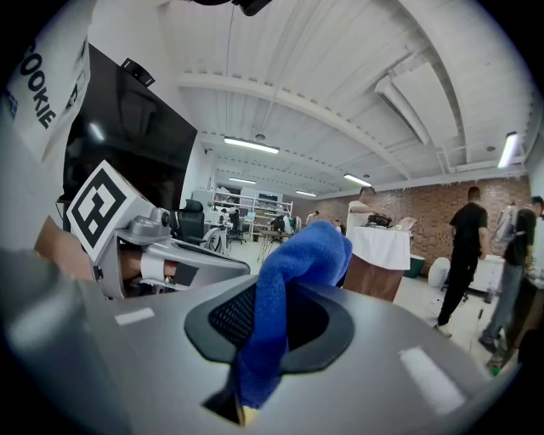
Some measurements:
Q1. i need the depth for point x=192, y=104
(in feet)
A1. ~5.8 ft

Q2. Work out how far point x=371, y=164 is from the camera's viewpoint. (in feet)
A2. ~9.9 ft

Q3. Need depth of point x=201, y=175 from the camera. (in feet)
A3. ~11.5 ft

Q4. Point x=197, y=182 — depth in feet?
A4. ~10.8 ft

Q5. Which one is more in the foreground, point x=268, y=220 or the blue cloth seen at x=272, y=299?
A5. The blue cloth seen at x=272, y=299

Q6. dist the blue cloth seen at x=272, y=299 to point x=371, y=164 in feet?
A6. ~14.2 ft

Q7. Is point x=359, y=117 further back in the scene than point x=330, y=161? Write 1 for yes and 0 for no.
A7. 0

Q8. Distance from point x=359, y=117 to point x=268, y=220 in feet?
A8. ~13.6 ft

